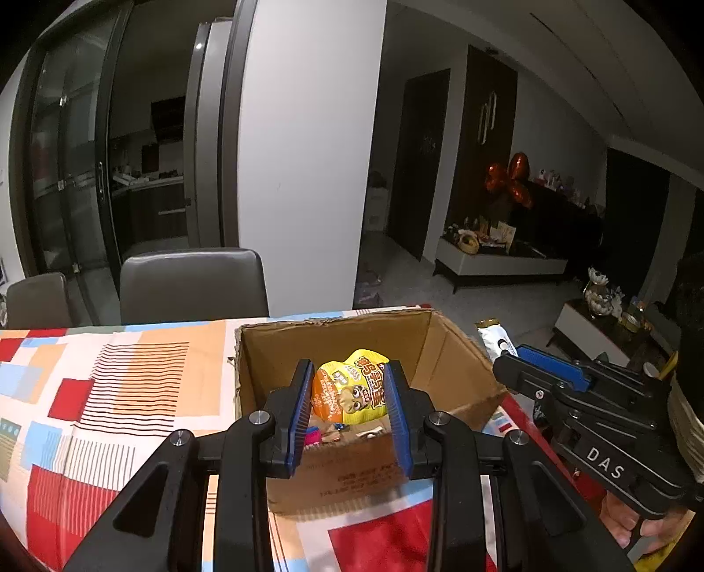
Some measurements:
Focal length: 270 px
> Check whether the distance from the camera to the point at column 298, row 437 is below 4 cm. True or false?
False.
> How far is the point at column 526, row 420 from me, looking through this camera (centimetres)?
33.6 cm.
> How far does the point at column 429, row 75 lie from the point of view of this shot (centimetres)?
207.0 cm.
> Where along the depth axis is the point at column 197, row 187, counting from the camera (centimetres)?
116.6 cm.
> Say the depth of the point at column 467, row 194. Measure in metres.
2.191 m.
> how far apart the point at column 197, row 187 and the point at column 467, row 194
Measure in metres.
2.178 m.
